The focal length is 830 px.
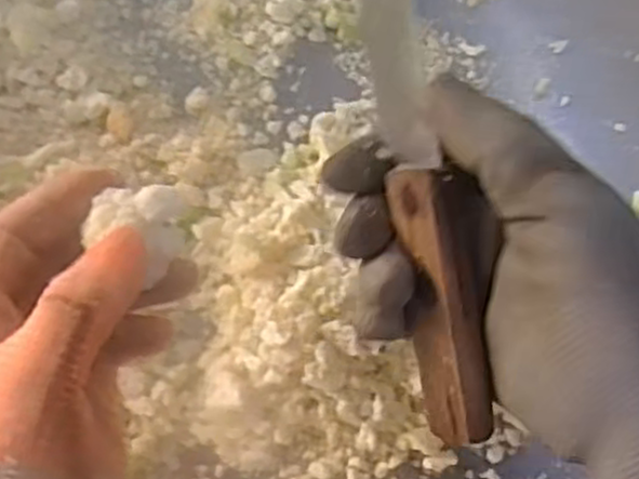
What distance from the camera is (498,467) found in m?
0.414

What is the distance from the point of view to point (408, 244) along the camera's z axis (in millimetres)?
282

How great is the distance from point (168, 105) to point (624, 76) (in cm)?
26.7

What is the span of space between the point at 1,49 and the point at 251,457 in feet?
0.884

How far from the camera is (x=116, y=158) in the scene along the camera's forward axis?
1.548 ft

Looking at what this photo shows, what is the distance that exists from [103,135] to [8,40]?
76 millimetres

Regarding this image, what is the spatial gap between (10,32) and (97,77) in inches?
2.02

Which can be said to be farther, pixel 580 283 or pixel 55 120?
pixel 55 120

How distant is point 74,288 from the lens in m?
0.278

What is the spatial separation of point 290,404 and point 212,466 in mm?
53

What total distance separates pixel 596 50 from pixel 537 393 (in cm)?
29.1

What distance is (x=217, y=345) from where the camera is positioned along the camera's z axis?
439 mm

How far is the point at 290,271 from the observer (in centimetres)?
42.7

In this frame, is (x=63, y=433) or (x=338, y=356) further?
(x=338, y=356)

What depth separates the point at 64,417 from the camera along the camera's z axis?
258 millimetres

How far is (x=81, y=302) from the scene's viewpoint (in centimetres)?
27.5

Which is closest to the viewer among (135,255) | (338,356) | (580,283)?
(580,283)

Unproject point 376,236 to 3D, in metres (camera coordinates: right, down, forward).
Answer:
(0.020, -0.001, 0.286)

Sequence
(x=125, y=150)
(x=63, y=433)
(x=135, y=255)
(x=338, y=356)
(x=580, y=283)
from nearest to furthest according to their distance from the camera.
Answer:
(x=580, y=283)
(x=63, y=433)
(x=135, y=255)
(x=338, y=356)
(x=125, y=150)

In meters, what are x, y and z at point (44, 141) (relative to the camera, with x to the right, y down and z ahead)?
(-0.150, -0.054, 0.471)

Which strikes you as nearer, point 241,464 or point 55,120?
point 241,464

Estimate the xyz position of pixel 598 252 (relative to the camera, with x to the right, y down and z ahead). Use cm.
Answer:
(7.8, 0.4, 22.9)

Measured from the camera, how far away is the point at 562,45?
19.23 inches
